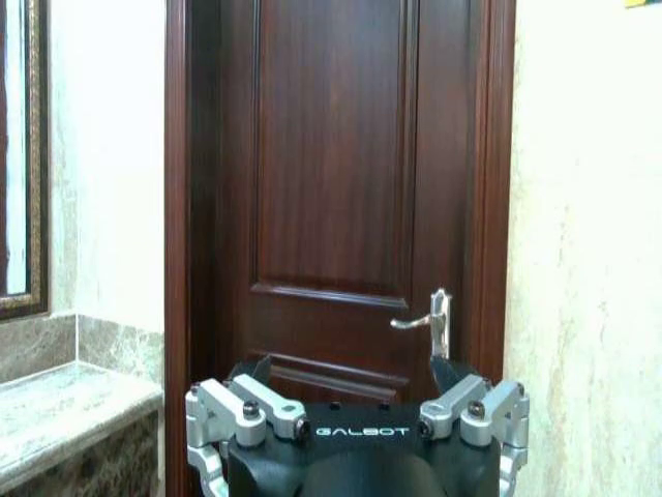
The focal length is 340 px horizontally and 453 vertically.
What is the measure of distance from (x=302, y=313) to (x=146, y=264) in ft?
1.522

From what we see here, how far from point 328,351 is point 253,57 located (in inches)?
24.81

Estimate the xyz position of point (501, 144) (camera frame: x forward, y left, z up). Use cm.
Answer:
(60.6, -29.8, 14.5)

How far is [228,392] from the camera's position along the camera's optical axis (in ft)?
0.483

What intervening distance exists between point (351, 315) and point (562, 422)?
453mm

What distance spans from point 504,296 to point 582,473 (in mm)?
264

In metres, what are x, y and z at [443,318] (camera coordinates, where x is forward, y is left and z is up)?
(0.747, -0.239, -0.110)

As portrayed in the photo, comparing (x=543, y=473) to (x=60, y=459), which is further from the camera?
(x=60, y=459)

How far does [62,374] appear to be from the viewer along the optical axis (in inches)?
37.90

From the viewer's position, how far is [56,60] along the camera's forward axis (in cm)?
100.9

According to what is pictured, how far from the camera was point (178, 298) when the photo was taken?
89.1cm

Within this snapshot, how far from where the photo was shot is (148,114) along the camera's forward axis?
94.9 centimetres

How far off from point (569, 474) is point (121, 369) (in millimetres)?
1101

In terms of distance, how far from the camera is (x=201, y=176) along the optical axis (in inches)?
36.15

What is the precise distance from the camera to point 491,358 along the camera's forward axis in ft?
2.027

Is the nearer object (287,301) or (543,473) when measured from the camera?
(543,473)

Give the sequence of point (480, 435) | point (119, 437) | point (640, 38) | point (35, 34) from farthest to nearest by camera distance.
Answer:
point (35, 34), point (119, 437), point (640, 38), point (480, 435)

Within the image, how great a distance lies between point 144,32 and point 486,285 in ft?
3.360

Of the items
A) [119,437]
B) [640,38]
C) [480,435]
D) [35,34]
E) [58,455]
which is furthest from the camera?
[35,34]

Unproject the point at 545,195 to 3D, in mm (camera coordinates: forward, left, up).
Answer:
(600, -375, 76)

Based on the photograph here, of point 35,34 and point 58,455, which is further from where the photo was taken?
point 35,34

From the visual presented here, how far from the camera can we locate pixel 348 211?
839 millimetres

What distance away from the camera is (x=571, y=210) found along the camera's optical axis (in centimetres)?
58.6
